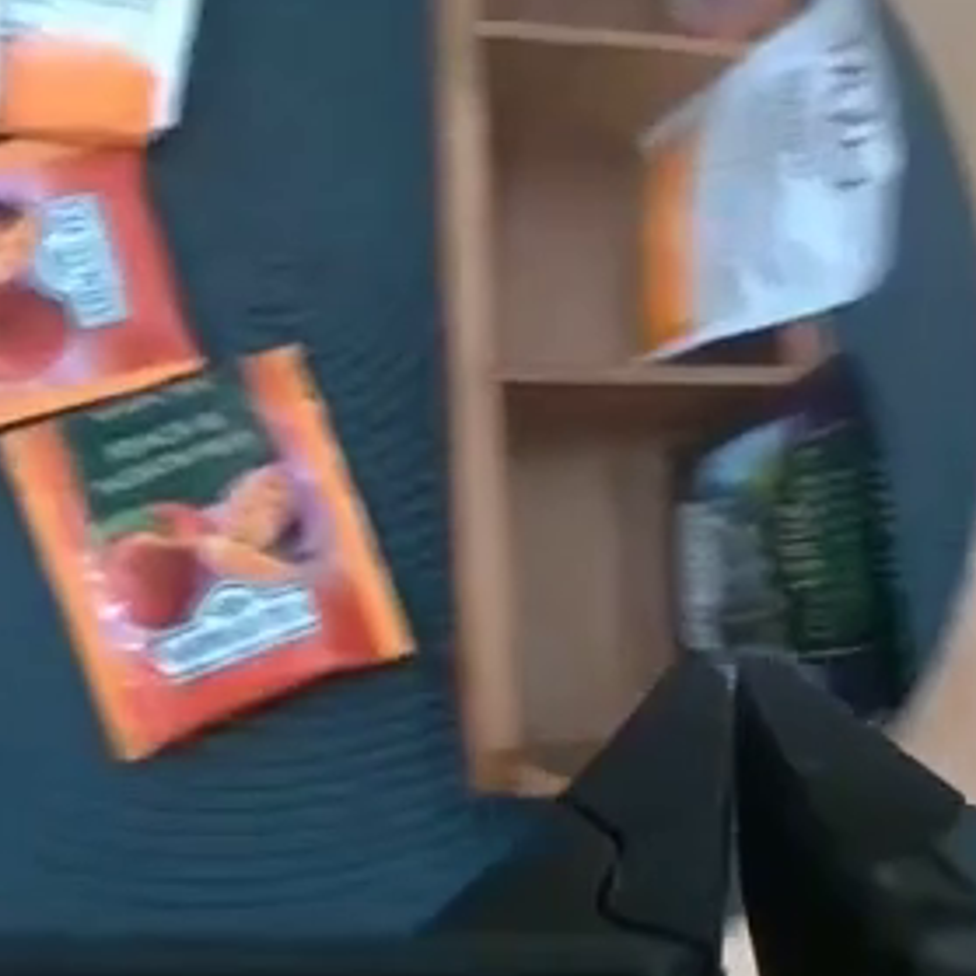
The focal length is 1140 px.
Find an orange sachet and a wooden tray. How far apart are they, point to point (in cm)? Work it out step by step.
Orange sachet: pixel (190, 501), depth ≈ 25.3 cm
Wooden tray: pixel (564, 61), depth ≈ 26.0 cm
Difference across the image ≈ 13.1 cm
Depth difference = 26.0 - 25.3 = 0.7 cm
Straight-line distance = √(difference across the image² + depth difference²) = √(13.1² + 0.7²) = 13.1 cm
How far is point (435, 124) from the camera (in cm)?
28.7
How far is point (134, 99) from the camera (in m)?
0.263
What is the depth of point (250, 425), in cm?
26.0
